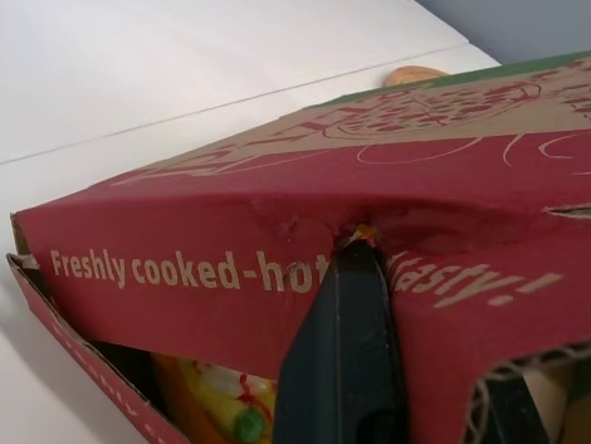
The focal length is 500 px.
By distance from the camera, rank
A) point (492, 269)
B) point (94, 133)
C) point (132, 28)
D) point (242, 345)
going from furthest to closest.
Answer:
point (132, 28)
point (94, 133)
point (242, 345)
point (492, 269)

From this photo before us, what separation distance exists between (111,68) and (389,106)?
22.7 cm

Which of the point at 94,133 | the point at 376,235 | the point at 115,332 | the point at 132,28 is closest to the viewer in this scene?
the point at 376,235

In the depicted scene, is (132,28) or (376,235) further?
(132,28)

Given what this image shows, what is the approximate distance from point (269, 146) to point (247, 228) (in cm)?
5.4

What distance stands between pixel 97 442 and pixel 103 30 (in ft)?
0.94

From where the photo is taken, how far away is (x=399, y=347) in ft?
0.21

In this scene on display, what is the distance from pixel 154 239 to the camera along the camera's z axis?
0.13 metres

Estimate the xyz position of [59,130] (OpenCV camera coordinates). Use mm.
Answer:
(-128, -50, 279)

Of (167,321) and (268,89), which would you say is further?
(268,89)

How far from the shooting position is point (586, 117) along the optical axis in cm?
10.2

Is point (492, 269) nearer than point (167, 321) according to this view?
Yes

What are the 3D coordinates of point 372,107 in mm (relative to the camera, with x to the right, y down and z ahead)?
(29, -43, 184)

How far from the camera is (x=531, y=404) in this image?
0.06 metres

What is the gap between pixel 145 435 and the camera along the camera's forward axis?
186 mm

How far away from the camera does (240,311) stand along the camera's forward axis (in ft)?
0.39

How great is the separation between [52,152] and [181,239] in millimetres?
177

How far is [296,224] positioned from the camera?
0.329ft

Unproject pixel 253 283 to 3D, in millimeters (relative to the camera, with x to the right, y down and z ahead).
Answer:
(-9, 14, 114)

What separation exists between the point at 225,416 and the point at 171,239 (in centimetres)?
9.3

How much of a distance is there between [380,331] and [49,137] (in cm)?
25.7

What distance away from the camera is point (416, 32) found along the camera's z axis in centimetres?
62.2

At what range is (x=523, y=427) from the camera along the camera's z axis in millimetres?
60
